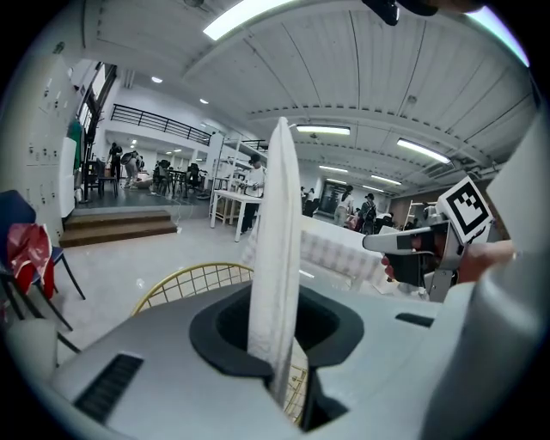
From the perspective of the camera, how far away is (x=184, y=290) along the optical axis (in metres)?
0.96

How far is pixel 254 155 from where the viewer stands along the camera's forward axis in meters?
2.48

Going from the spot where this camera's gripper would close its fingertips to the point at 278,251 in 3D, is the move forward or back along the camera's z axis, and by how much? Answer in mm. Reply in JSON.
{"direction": "back", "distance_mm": 37}

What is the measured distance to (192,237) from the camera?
1.87 meters

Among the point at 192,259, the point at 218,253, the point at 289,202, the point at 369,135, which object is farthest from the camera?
the point at 369,135

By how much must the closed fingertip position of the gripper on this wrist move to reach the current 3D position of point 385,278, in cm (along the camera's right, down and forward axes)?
(55.9, 25.1, 39.1)

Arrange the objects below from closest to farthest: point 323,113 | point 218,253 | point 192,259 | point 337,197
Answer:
point 192,259 → point 218,253 → point 323,113 → point 337,197

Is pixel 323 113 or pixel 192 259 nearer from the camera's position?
pixel 192 259

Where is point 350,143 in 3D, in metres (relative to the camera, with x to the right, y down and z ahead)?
(2.288, -2.198, 3.222)

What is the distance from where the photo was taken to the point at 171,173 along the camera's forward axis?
10.346ft

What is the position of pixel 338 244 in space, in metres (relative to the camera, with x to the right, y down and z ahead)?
(0.350, 0.144, 0.648)

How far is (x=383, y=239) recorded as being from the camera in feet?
0.52

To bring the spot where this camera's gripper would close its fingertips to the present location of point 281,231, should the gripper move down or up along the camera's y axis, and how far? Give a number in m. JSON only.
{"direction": "up", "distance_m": 0.045}

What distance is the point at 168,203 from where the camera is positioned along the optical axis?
7.808 feet

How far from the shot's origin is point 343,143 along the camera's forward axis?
3.32 metres

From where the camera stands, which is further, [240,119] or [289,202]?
[240,119]

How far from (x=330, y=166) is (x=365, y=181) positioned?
1.65 m

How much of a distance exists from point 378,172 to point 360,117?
348.6 cm

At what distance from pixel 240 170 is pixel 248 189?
875 mm

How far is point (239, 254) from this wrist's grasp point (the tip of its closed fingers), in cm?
178.0

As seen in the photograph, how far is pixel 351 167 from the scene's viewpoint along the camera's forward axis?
459.4cm

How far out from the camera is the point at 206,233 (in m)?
2.15

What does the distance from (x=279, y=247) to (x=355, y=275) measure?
2.470 ft

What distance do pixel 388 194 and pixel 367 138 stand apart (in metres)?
3.34

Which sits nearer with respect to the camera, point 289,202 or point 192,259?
point 289,202

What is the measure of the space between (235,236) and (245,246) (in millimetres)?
371

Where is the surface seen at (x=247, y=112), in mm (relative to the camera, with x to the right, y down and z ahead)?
(-667, -2726, 2771)
